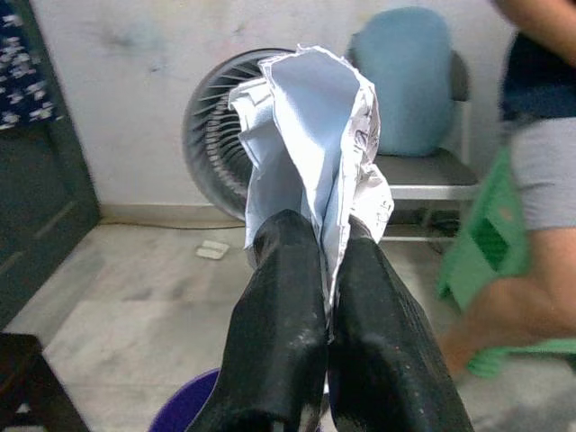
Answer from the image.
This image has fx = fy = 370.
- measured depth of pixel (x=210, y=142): 50.5 centimeters
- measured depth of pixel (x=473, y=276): 94.0 centimeters
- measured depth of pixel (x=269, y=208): 11.0 centimeters
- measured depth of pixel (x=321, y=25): 113.3 centimeters
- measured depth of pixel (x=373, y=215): 11.5 centimeters
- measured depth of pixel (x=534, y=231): 60.0 centimeters
